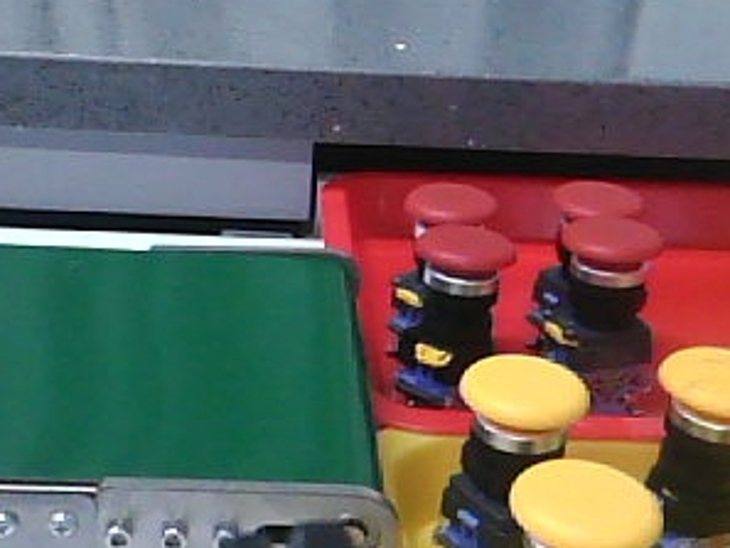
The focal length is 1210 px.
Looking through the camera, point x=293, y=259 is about 45.9 cm away.
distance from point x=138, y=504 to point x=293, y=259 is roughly 16.1 cm
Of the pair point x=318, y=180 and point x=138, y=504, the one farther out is point x=318, y=180.
